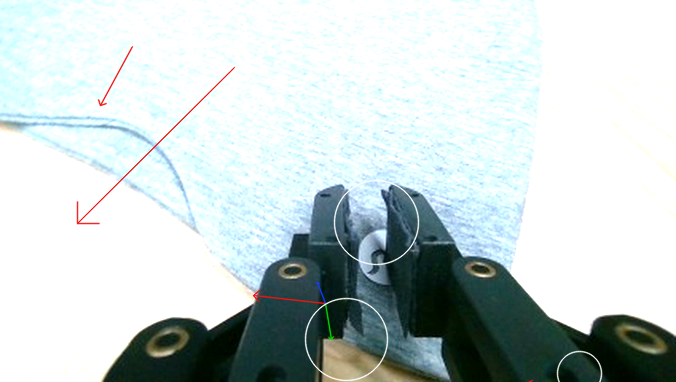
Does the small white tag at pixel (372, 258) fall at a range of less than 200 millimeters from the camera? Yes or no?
Yes.
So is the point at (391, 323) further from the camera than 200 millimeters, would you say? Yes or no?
No.
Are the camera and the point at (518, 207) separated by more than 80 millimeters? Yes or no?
Yes.
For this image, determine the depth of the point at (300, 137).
About 112 millimeters.
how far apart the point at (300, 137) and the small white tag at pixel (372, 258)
About 46 millimeters.
